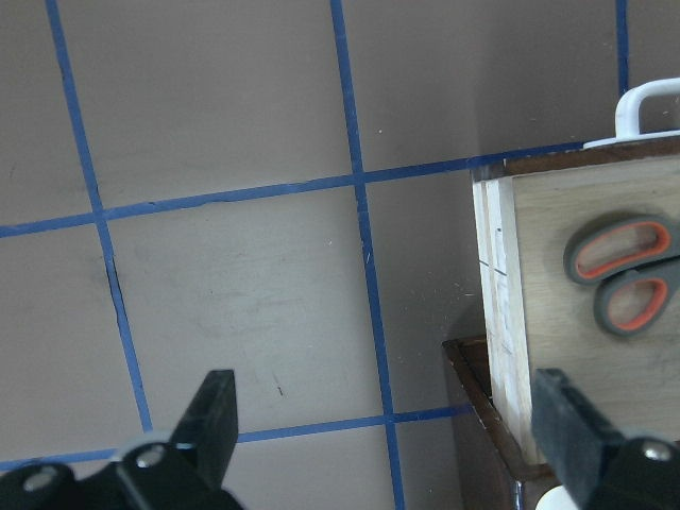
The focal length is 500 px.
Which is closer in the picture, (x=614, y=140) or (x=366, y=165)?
(x=614, y=140)

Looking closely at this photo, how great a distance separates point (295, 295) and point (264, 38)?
22.6 centimetres

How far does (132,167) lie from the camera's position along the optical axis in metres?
0.440

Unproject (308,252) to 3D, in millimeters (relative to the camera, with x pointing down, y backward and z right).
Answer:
(-2, -454, -36)

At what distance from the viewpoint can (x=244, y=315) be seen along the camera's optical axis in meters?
0.464

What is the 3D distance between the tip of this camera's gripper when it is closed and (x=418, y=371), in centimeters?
32.8

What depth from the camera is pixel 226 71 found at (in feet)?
1.397

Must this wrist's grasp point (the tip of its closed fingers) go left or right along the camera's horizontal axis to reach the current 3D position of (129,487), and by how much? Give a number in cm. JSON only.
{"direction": "left", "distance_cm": 5.1}

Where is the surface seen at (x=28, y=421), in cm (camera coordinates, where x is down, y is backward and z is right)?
(16.3, -48.2, -31.2)

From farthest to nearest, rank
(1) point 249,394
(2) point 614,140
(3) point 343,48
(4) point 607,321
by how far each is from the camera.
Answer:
(1) point 249,394, (3) point 343,48, (4) point 607,321, (2) point 614,140

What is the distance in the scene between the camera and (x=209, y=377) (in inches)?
5.54

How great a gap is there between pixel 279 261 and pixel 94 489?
1.182 ft

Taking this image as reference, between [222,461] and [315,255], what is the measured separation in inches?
12.98

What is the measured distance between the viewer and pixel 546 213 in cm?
33.1

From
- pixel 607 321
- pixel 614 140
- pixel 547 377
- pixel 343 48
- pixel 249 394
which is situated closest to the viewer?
pixel 547 377

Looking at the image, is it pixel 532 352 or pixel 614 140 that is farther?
pixel 532 352

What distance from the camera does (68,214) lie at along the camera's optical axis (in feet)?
1.466

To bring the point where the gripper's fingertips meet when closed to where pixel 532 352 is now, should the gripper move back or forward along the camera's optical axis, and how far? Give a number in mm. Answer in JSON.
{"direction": "forward", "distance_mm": 185}

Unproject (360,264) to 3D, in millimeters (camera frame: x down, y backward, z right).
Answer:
(9, -456, 11)

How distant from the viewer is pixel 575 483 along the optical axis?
0.114 meters

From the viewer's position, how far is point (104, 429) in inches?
19.05

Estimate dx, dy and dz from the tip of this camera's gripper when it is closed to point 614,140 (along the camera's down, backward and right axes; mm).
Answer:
(-104, -128, 143)

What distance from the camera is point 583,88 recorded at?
0.430 m

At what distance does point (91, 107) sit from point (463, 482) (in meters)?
0.477

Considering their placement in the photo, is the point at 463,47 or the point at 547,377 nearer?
the point at 547,377

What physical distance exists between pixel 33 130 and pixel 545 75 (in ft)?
1.472

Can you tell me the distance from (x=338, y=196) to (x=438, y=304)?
5.38 inches
